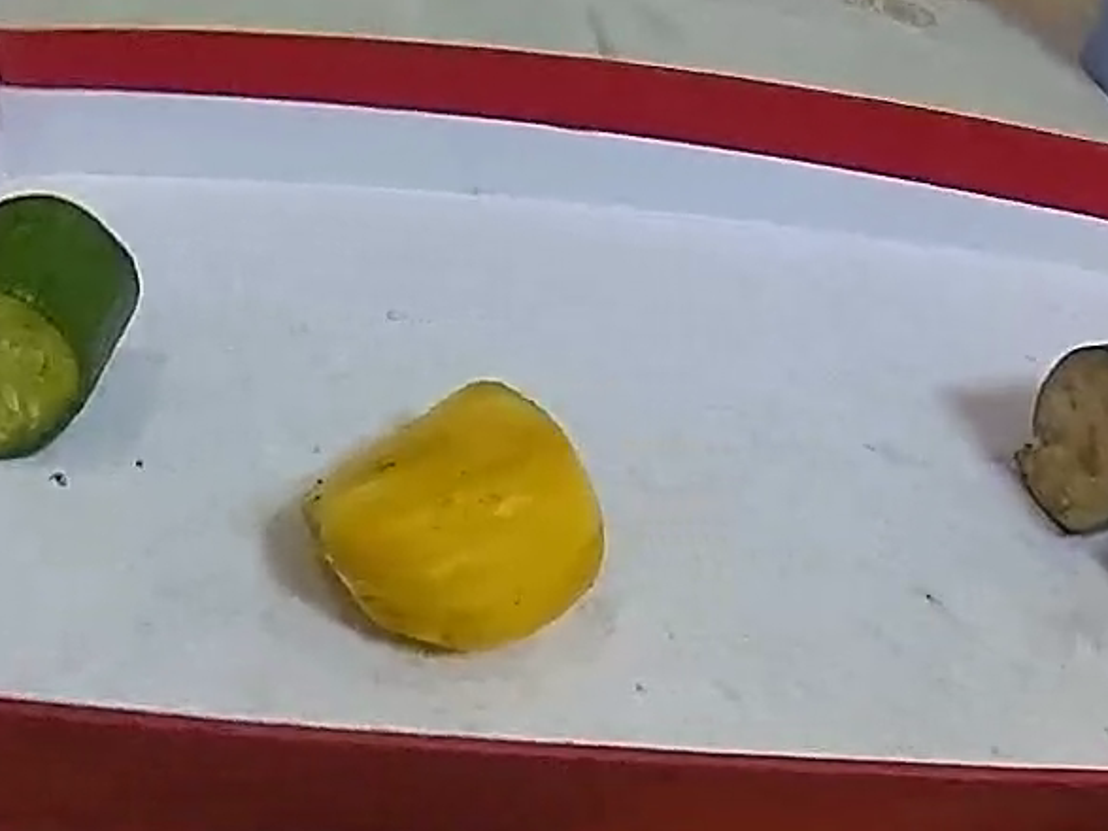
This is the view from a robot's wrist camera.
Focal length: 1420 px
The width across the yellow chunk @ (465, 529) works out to 3.9 centimeters.
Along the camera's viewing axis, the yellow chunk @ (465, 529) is 19.5 centimeters out.
